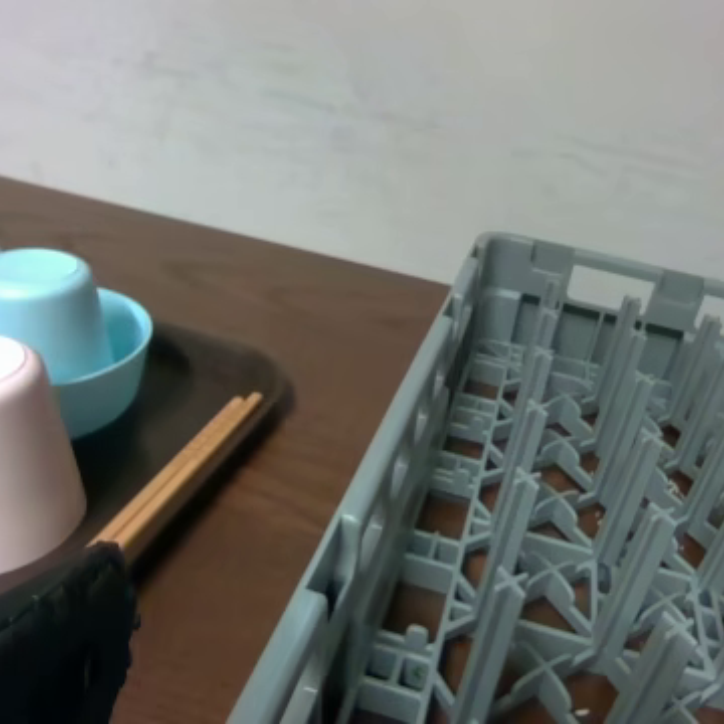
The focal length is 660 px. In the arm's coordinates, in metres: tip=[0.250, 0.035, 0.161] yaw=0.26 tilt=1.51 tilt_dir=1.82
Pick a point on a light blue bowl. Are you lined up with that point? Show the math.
Light blue bowl: pixel (95, 395)
Spot straight below the gripper: below the picture
Offset right in the picture ≈ -0.165 m
Offset up in the picture ≈ 0.221 m
Picture right, in the arm's axes = (cos(yaw), sin(yaw)) = (cos(0.26), sin(0.26)) = (0.966, 0.257)
Picture up, in the arm's axes = (-sin(yaw), cos(yaw)) = (-0.257, 0.966)
Move = offset right * picture right + offset up * picture up = -0.165 * (0.966, 0.257) + 0.221 * (-0.257, 0.966) = (-0.216, 0.171) m
Target = tip + move = (0.250, 0.035) + (-0.216, 0.171) = (0.034, 0.206) m
Length of the move = sqrt((-0.216)^2 + 0.171^2) = 0.275 m
Lined up (within 0.02 m)? 0.275 >= 0.02, so no
